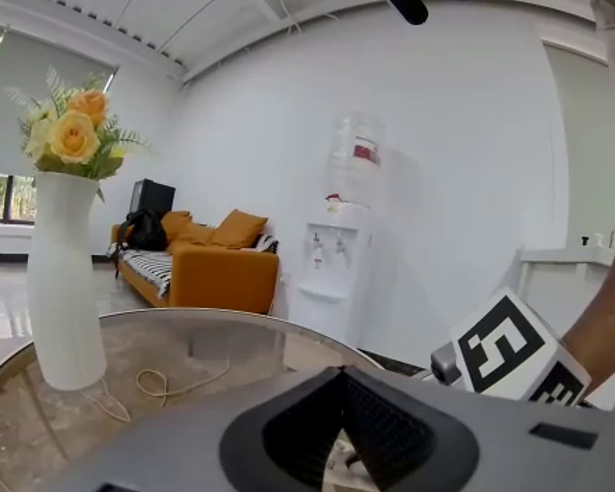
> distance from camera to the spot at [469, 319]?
5 inches from the camera.
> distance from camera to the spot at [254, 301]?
53 inches from the camera.
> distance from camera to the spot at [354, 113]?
38 inches from the camera.
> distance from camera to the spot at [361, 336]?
44 inches from the camera.
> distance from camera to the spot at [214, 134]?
85 inches from the camera.
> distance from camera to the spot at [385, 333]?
42 inches from the camera.
